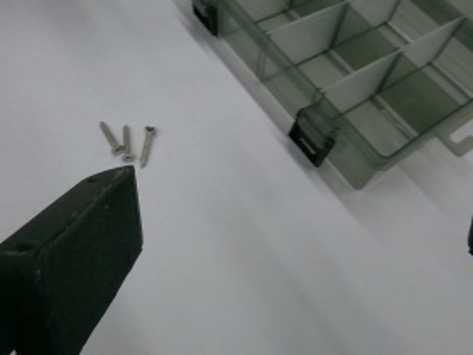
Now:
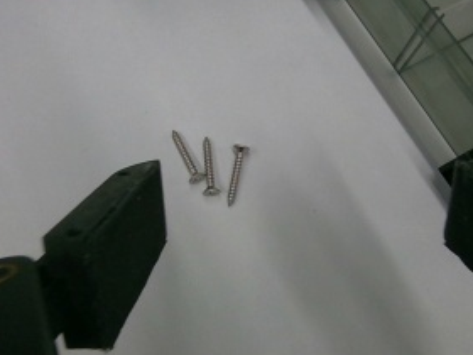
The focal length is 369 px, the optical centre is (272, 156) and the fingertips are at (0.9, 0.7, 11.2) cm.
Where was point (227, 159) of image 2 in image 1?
[140, 137]
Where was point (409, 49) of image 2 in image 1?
[261, 62]
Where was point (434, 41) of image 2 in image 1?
[273, 55]
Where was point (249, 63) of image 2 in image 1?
[156, 78]
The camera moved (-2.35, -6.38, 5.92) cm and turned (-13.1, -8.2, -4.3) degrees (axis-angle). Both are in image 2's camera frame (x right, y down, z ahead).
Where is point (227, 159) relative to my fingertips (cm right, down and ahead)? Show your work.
Match in image 1: (140, 137)
Lens distortion: small
With the camera's turn undone = (140, 137) rotated by (13.1, 8.2, 4.3) degrees = (198, 44)
Parallax in y = 44 − 159 = -115 px
Pixels from centre = 44 − 156 = -112 px
Depth = (focal length × move down − pixels from centre × move ahead) / parallax = (369 × (-6.38) − (-112) × 5.92) / (-115) = (-2354.22 − (-663.04)) / (-115) = -1691.18 / (-115) = 14.7 cm
Right of the camera = (x − centre x) × depth / focal length = (227 − 272) × 14.7 / 369 = -1.8 cm
Down from the camera = (y − centre y) × depth / focal length = (159 − 156) × 14.7 / 369 = 0.1 cm
From the fingertips = (right, down, depth) − fingertips = (-1.8, 0.1, 14.7) − (0.9, 0.7, 11.2) = (-2.7, -0.6, 3.5) cm
Would the fingertips close on that exact spot? no
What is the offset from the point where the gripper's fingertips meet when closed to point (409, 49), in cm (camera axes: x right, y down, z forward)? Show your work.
Match in image 1: (261, 62)
Lens distortion: small
With the camera's turn undone = (261, 62) rotated by (13.1, 8.2, 4.3) degrees = (327, -35)
Parallax in y = -35 − 49 = -84 px
Pixels from centre = -35 − 156 = -191 px
Depth = (focal length × move down − pixels from centre × move ahead) / parallax = (369 × (-6.38) − (-191) × 5.92) / (-84) = (-2354.22 − (-1130.72)) / (-84) = -1223.5 / (-84) = 14.6 cm
Right of the camera = (x − centre x) × depth / focal length = (409 − 272) × 14.6 / 369 = 5.4 cm
Down from the camera = (y − centre y) × depth / focal length = (49 − 156) × 14.6 / 369 = -4.2 cm
From the fingertips = (right, down, depth) − fingertips = (5.4, -4.2, 14.6) − (0.9, 0.7, 11.2) = (4.5, -4.9, 3.4) cm
Would the fingertips close on that exact spot? no
